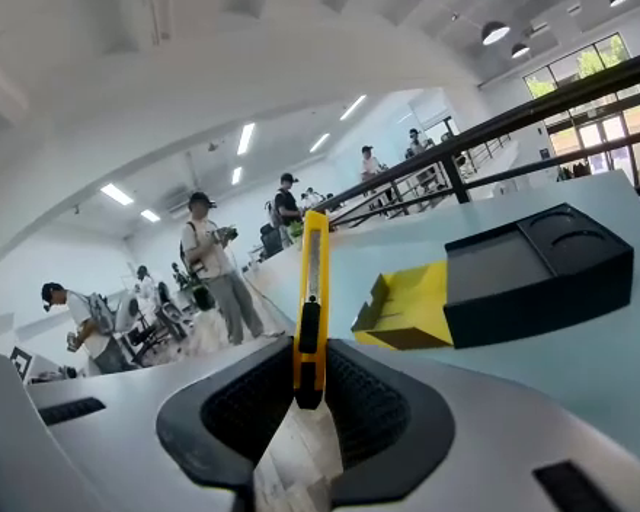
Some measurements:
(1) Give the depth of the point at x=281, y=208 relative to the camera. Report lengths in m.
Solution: 2.97 m.
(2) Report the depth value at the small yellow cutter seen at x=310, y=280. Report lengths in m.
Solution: 0.11 m.
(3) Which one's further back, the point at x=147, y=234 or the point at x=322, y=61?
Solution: The point at x=147, y=234.
